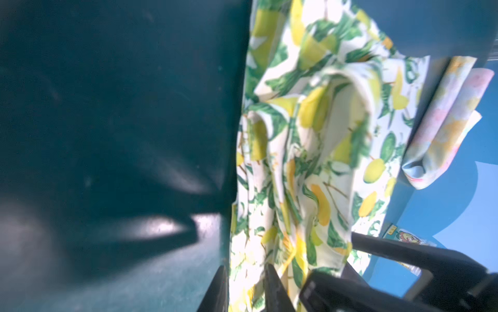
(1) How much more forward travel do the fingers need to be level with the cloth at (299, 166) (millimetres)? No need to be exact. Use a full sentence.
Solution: Along the gripper's pointing direction, the cloth at (299, 166) lies ahead of the fingertips by 20 mm.
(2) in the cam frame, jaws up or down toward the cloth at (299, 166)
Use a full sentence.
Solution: For pointing at the cloth at (299, 166), the required shift in the wrist image is up.
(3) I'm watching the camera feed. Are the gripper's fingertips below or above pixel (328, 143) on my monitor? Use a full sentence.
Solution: In the photo, the gripper's fingertips are below pixel (328, 143).
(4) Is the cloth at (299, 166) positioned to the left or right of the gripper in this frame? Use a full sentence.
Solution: Aligning the TCP with the cloth at (299, 166) requires a shift to the right.
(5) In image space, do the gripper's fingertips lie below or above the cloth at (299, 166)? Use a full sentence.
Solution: In the picture, the gripper's fingertips are below the cloth at (299, 166).
